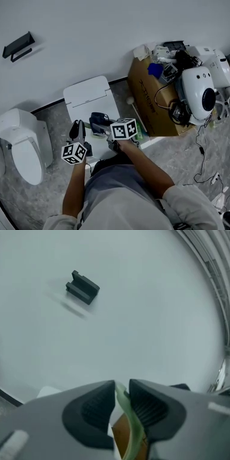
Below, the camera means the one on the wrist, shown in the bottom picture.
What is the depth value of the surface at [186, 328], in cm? About 81.0 cm
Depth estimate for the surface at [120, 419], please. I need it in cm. About 76.9 cm
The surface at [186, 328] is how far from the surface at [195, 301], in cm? About 38.6 cm
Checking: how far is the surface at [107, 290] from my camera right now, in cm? About 51.7 cm
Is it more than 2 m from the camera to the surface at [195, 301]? No
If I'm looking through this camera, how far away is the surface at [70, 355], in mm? About 552 mm
